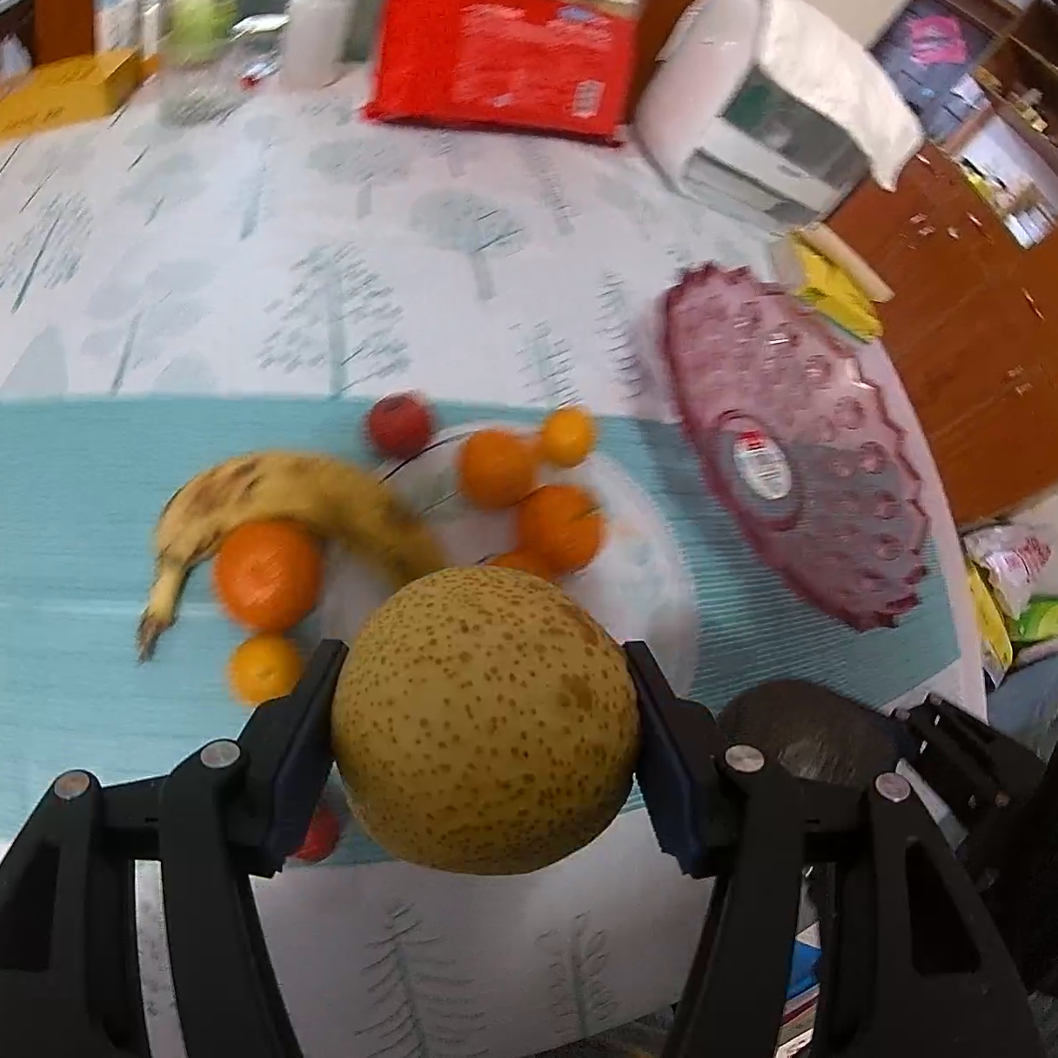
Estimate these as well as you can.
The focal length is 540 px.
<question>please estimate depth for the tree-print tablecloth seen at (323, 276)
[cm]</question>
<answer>30.4 centimetres</answer>
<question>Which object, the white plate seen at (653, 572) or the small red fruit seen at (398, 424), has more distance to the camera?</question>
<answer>the white plate</answer>
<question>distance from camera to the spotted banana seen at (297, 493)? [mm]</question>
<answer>219 millimetres</answer>
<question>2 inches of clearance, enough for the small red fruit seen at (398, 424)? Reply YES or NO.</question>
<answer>YES</answer>
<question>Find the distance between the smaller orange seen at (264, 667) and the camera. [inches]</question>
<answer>7.3 inches</answer>
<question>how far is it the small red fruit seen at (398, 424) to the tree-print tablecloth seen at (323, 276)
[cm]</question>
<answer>13.5 centimetres</answer>
